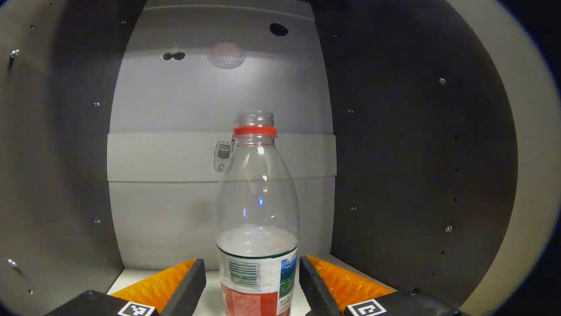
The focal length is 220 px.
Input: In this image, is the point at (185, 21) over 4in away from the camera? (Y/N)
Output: Y.
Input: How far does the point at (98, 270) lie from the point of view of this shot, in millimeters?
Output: I'd estimate 145mm.
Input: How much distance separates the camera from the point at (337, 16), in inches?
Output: The depth is 11.3in.
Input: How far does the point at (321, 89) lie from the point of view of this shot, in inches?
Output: It's about 13.9in away.
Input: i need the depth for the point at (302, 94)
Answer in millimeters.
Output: The camera is 340mm from the point at (302, 94).
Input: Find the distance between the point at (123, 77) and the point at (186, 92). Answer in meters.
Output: Roughly 0.116m.
